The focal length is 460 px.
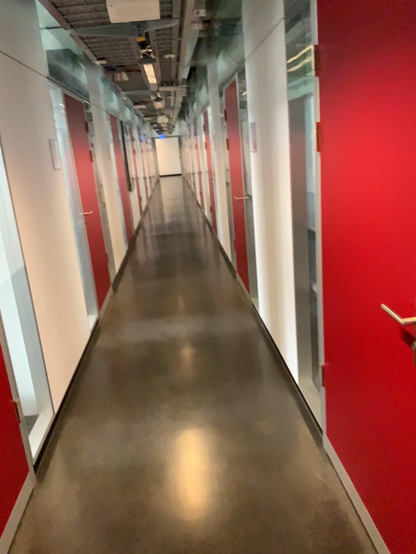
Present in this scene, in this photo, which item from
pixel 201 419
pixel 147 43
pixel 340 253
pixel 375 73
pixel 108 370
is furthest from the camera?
pixel 108 370

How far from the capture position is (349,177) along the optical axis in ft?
5.58

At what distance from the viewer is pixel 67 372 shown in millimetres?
3121

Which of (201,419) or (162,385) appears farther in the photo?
(162,385)

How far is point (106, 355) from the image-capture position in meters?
3.80

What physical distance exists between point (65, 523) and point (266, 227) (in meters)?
2.05

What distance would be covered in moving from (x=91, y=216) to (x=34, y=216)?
1747 millimetres

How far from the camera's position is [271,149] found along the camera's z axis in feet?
9.13

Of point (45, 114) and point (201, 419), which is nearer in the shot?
point (201, 419)

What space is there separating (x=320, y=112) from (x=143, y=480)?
1.92 m

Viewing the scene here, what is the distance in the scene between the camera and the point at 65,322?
317 cm

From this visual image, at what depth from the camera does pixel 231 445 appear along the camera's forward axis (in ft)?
8.20

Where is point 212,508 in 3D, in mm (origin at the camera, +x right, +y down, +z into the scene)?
(24, 1071, 2082)

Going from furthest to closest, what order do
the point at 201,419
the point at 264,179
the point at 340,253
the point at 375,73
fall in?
1. the point at 264,179
2. the point at 201,419
3. the point at 340,253
4. the point at 375,73

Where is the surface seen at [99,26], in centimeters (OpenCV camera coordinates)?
(-64, -146, 275)

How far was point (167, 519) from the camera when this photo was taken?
2.04 meters

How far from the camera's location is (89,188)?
14.9 feet

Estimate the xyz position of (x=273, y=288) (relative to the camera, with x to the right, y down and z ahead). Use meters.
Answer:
(0.47, 0.12, 3.26)

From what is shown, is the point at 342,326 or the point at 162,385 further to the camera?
the point at 162,385

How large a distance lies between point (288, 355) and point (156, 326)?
1.54 metres

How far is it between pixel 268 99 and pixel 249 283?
2.23 meters

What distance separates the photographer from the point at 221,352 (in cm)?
367

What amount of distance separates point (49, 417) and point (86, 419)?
0.27m
